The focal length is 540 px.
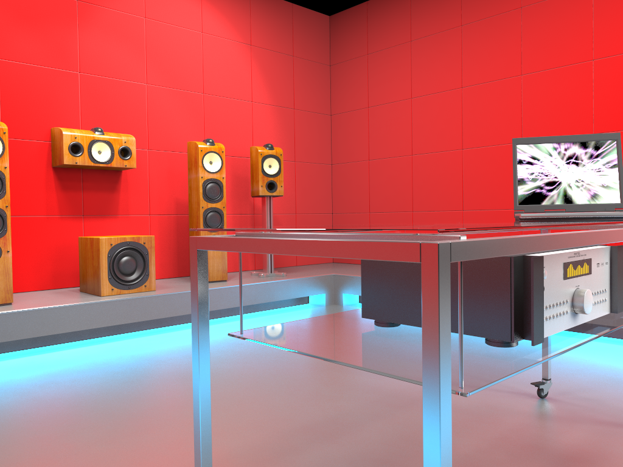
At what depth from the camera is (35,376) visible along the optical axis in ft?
8.11

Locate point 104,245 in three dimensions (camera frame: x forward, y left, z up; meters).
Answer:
(3.28, 1.26, -0.07)

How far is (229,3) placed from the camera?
4620 millimetres

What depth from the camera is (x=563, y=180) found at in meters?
1.81

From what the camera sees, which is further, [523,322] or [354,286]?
[354,286]

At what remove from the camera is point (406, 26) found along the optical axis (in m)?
4.77

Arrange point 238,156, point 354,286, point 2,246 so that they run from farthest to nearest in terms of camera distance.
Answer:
point 238,156
point 354,286
point 2,246

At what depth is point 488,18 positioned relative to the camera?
4203 millimetres

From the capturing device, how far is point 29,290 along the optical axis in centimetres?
356

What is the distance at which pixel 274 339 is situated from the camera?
1.01 m

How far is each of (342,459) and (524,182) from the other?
1084 millimetres

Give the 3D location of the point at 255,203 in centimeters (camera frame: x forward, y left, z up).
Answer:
(483, 50, 27)

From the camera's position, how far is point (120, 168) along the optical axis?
149 inches

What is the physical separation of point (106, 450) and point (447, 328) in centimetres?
141

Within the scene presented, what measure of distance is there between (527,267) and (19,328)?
2.71 m

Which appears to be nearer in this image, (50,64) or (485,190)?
(50,64)

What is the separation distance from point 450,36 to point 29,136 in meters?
3.29

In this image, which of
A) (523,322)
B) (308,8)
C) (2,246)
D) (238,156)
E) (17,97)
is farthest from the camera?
(308,8)

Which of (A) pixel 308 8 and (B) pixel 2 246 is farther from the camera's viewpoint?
(A) pixel 308 8

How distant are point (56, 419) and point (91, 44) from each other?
284cm

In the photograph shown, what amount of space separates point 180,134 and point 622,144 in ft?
10.5

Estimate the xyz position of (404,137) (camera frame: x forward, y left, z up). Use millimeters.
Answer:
(4823, -829, 862)

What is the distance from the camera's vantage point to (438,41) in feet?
14.9
